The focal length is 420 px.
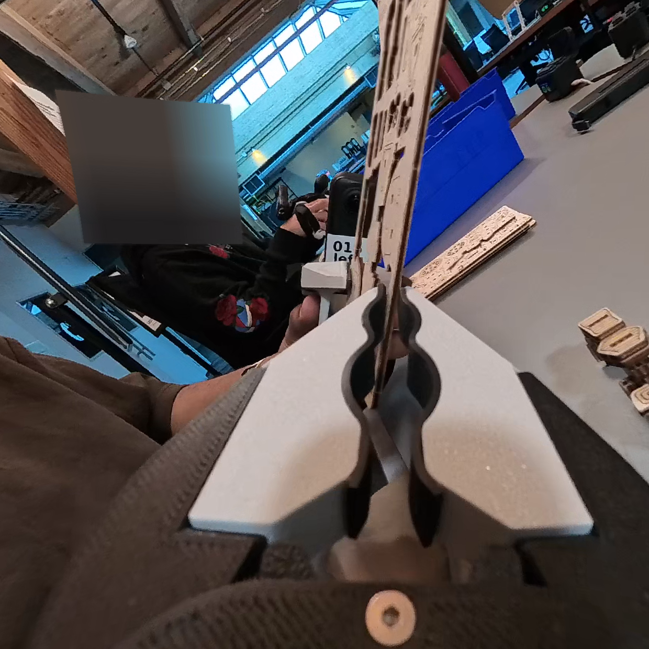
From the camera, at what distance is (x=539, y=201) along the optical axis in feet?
1.380

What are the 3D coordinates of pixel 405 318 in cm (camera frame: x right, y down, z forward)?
(2.6, -0.2, 12.1)

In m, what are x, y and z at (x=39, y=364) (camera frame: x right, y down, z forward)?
(-0.239, 0.035, 0.421)

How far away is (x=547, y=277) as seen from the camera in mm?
300

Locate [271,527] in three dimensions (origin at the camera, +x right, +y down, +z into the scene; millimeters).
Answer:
(-7, 30, 65)

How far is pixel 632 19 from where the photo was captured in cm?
55.7

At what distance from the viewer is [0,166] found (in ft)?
15.564

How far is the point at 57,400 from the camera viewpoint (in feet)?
1.225

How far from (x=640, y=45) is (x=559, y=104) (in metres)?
0.134

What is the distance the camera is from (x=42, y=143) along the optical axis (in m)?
1.839

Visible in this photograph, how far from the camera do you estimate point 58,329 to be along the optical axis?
15.826 feet

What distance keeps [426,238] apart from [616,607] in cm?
58.8

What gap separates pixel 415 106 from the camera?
13.1 centimetres

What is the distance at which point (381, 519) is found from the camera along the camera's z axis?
0.243 meters

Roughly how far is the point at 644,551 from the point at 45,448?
0.360 m
